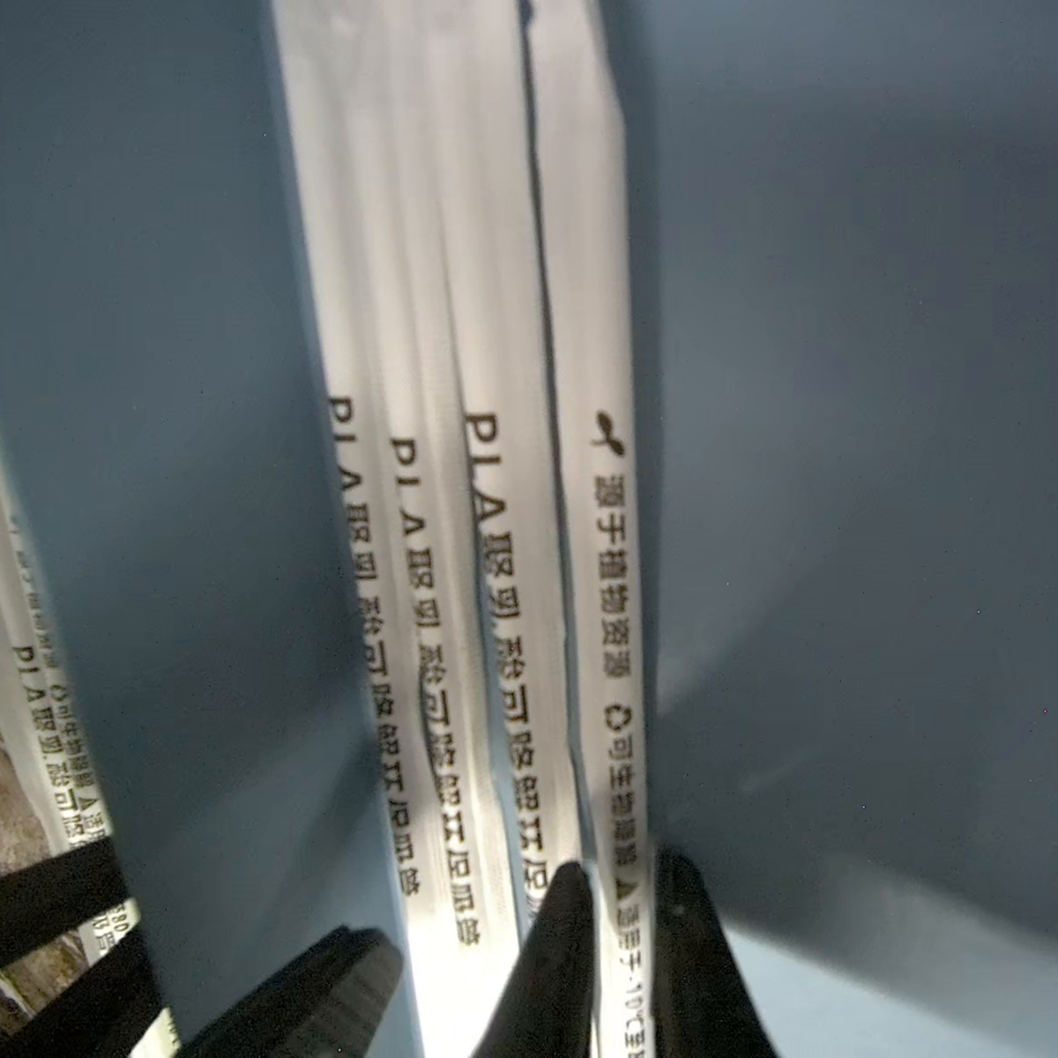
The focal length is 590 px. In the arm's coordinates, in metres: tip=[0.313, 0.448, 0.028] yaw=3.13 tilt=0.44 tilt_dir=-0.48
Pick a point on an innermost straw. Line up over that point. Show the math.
Innermost straw: at (614, 641)
Spot straight below the gripper: (621, 882)
Error right in the image ≈ 0.000 m
Error up in the image ≈ 0.040 m
Image right, in the arm's axes = (cos(yaw), sin(yaw)) = (cos(3.13), sin(3.13)) = (-1.000, 0.012)
Image up, in the arm's axes = (-sin(yaw), cos(yaw)) = (-0.012, -1.000)
Move = error right × image right + error up × image up = 0.000 × (-1.000, 0.012) + 0.040 × (-0.012, -1.000) = (0.000, -0.040) m
Goal = tip + move = (0.313, 0.448) + (0.000, -0.040) = (0.313, 0.408) m
Distance to move = √(0.000² + (-0.040)²) = 0.040 m
Lined up before the move (within 0.02 m)? 0.040 ≥ 0.02, so no
